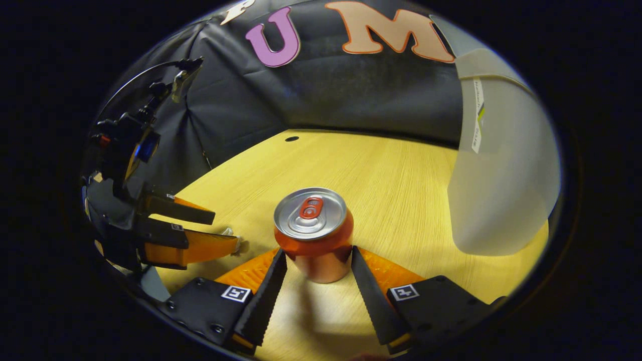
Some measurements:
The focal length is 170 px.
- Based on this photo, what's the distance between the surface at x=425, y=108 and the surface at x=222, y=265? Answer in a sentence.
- The Euclidean distance from the surface at x=425, y=108 to the surface at x=222, y=265 measures 643 mm.
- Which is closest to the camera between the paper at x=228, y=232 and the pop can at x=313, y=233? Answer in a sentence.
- Between the paper at x=228, y=232 and the pop can at x=313, y=233, the one closer to the camera is the pop can.
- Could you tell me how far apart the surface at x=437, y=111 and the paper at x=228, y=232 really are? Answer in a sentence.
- Taking depth into account, the surface at x=437, y=111 and the paper at x=228, y=232 are 622 mm apart.
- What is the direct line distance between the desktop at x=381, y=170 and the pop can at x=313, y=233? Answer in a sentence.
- In the real scene, the desktop at x=381, y=170 and the pop can at x=313, y=233 are separated by 284 mm, point to point.
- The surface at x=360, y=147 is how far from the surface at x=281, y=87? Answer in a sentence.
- The estimated distance from the surface at x=360, y=147 to the surface at x=281, y=87 is 388 mm.
